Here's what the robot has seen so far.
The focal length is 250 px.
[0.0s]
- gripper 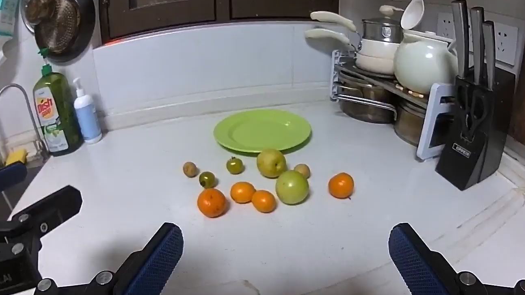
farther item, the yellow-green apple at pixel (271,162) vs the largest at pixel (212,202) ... yellow-green apple
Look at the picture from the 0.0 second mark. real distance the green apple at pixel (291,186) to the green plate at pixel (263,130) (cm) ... 26.8
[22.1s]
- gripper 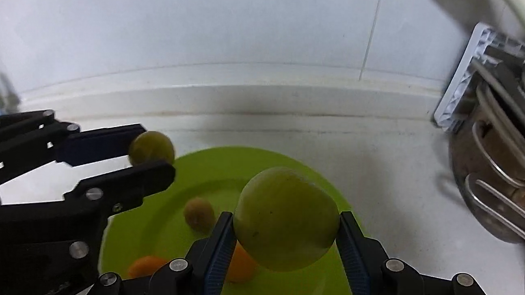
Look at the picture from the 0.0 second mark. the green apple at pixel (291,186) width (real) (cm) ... 5.1
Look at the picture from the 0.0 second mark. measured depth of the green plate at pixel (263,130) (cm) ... 59.6
